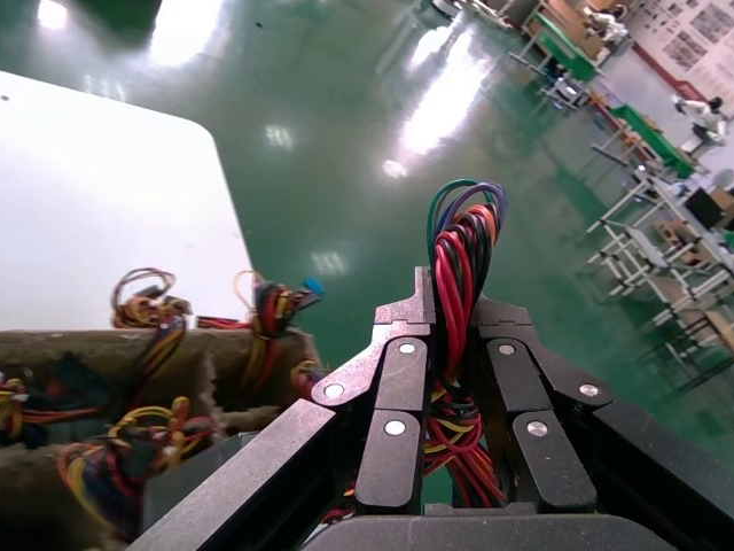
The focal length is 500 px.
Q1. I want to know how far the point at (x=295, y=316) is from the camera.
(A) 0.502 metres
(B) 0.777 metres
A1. A

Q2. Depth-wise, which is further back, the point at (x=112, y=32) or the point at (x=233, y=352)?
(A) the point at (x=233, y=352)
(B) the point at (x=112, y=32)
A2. B

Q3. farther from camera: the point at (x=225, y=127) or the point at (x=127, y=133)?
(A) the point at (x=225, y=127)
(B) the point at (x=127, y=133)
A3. A

